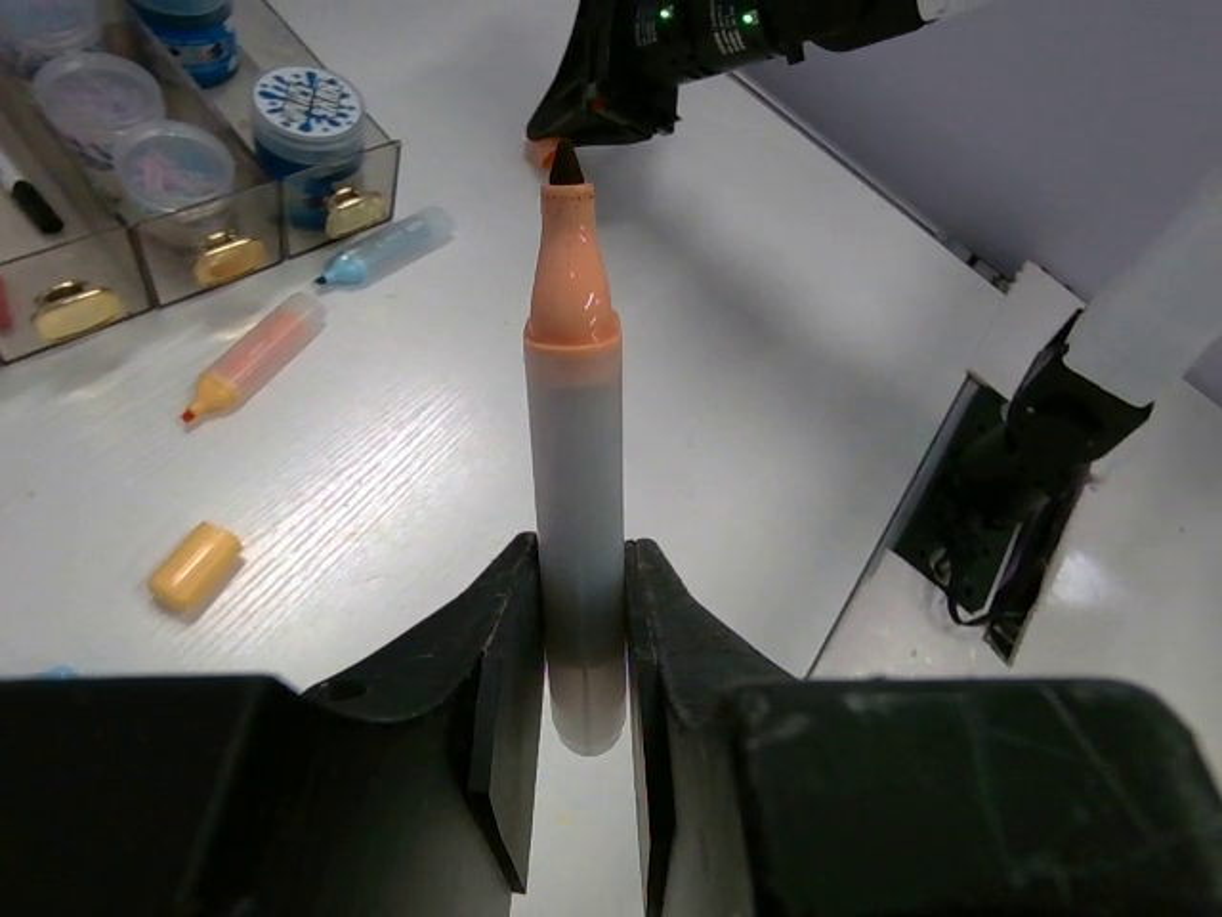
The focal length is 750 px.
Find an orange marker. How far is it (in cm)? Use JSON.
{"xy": [575, 344], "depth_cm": 10.3}
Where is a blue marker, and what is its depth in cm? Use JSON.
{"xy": [426, 230], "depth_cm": 49.8}
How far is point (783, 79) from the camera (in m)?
0.732
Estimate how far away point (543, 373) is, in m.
0.106
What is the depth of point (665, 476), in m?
0.477
